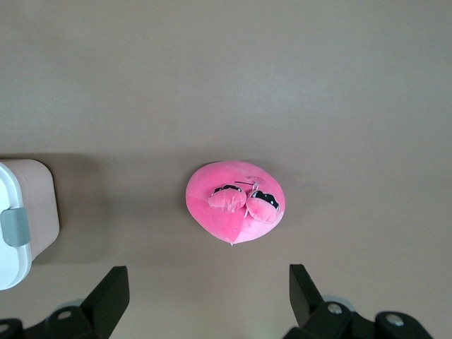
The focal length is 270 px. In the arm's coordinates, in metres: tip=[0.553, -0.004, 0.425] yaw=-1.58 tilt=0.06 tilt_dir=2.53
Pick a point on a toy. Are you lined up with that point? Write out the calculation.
Toy: pixel (235, 201)
Going straight down, the gripper lands at: (226, 174)
Gap right in the picture: about 0.015 m
Gap up in the picture: about -0.026 m
Picture right, in the arm's axes = (cos(yaw), sin(yaw)) = (cos(-1.58), sin(-1.58)) = (-0.009, -1.000)
Picture up, in the arm's axes = (-sin(yaw), cos(yaw)) = (1.000, -0.009)
Move = gap right * picture right + gap up * picture up = 0.015 * (-0.009, -1.000) + (-0.026) * (1.000, -0.009) = (-0.026, -0.015) m
New position = tip + move = (0.553, -0.004) + (-0.026, -0.015) = (0.527, -0.019) m
Length of the move = sqrt((-0.026)^2 + (-0.015)^2) = 0.030 m
Lined up (within 0.02 m)? 0.030 >= 0.02, so no
